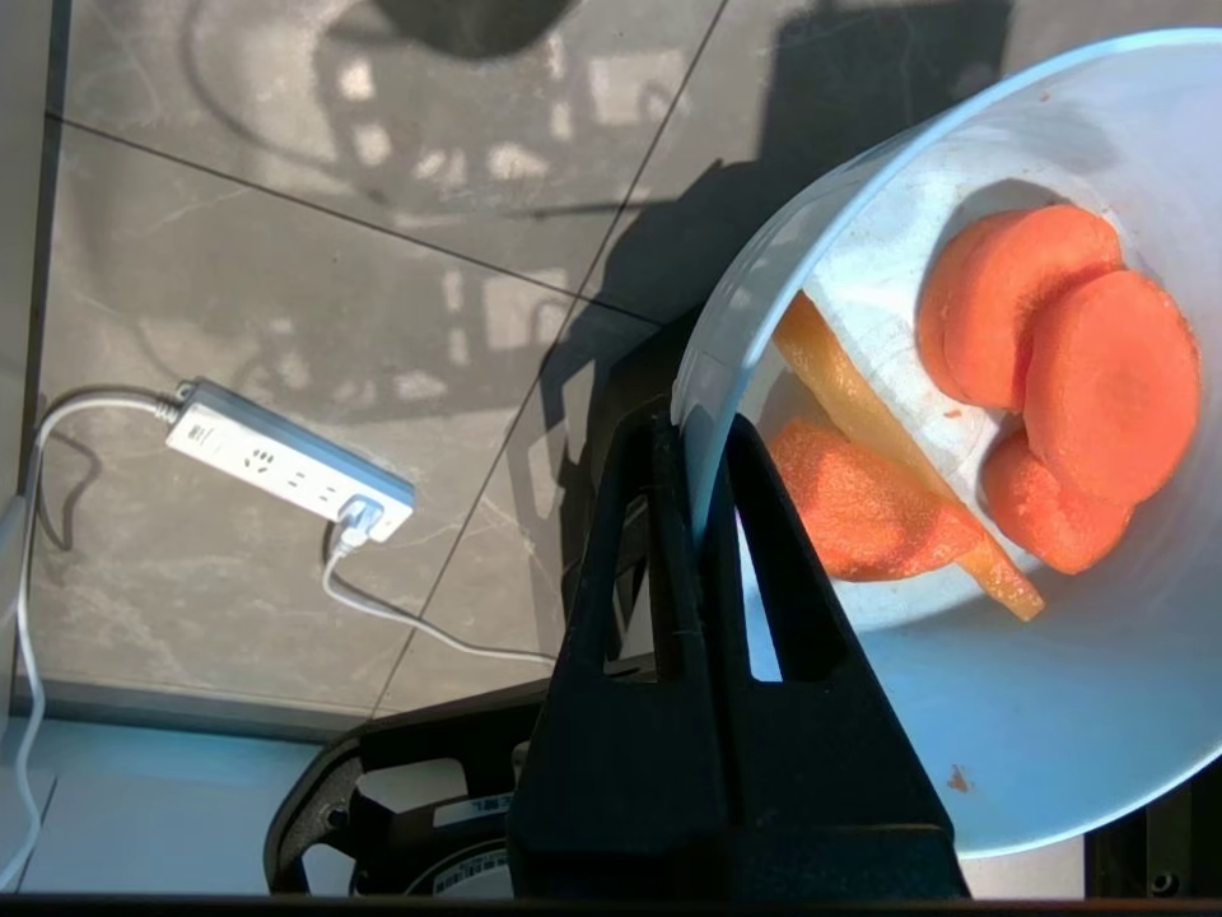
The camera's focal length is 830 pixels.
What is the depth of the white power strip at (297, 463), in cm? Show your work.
Actual span ≈ 20.3 cm
Opposite edges: (181, 410), (407, 515)
Apparent span = √((407 − 181)² + (515 − 410)²) = 249 px
Depth = focal length × actual span ÷ apparent span = 830 × 20.3 ÷ 249 = 67.7 cm
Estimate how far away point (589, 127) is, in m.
0.58
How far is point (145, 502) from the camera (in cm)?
73.0
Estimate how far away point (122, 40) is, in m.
0.50
